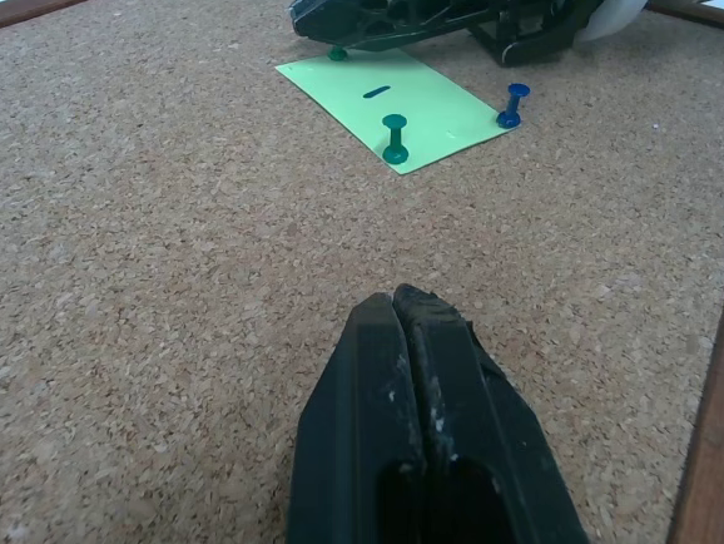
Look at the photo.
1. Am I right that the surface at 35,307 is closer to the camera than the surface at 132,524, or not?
nope
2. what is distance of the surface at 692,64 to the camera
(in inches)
7.9
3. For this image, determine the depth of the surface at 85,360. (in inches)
3.9
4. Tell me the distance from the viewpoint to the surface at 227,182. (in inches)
5.4
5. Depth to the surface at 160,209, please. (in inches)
5.0
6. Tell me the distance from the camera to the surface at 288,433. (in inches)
3.6
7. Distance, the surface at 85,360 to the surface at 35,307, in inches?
0.8
